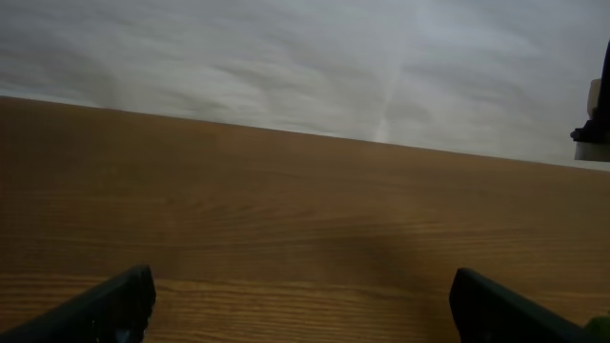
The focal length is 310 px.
<question>Could you figure out which of point column 279, row 66 and point column 245, row 245 is farther away?</question>
<answer>point column 279, row 66</answer>
<question>Could you figure out which of the pale backdrop at column 287, row 57 and point column 83, row 324 is farther away?</question>
<answer>pale backdrop at column 287, row 57</answer>
<question>Could you figure out which of point column 505, row 119 and point column 186, row 30 is farther away?</question>
<answer>point column 505, row 119</answer>
<question>Determine the distance from point column 83, row 324 to the pale backdrop at column 287, row 57. I need it in millimetres. Digits only.</question>
<answer>566</answer>
<question>Report the depth value at point column 174, row 90. I need it in millimetres. Digits only.</question>
<answer>591</answer>
